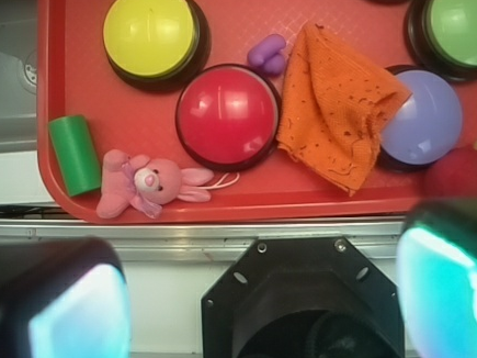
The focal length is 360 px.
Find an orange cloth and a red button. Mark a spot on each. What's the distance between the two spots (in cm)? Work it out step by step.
Orange cloth: at (333, 104), depth ≈ 25.7 cm
Red button: at (227, 115), depth ≈ 26.5 cm
Gap in the image plane ≈ 7.7 cm
Depth gap = 26.5 - 25.7 = 0.8 cm
Total distance = √(gap in the image plane² + depth gap²) = √(7.7² + 0.8²) = 7.7 cm
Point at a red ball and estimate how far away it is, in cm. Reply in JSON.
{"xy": [460, 171], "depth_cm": 24.9}
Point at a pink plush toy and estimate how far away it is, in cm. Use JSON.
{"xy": [147, 182], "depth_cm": 26.6}
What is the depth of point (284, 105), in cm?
27.3
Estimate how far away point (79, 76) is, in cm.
29.7
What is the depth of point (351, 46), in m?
0.277
